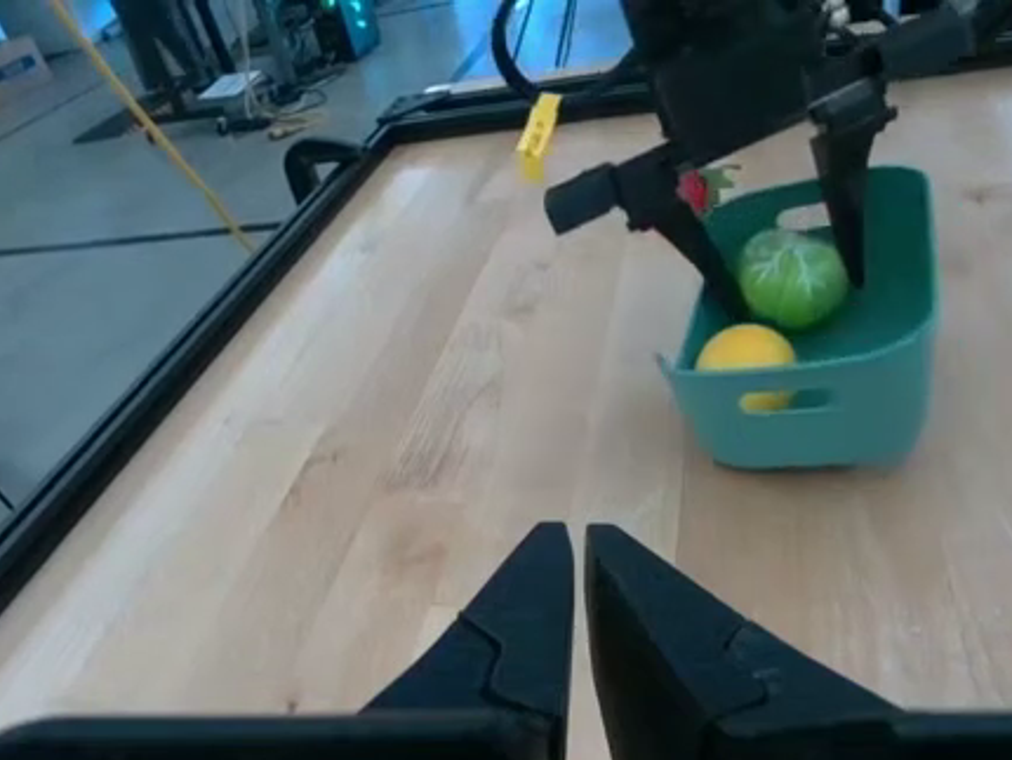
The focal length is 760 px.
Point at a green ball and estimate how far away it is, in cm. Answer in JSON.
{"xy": [791, 271], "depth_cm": 34.4}
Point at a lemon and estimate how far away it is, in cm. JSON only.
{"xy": [749, 344], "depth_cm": 32.2}
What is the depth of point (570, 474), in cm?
34.7
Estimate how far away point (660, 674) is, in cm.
7.1
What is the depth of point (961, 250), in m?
0.419
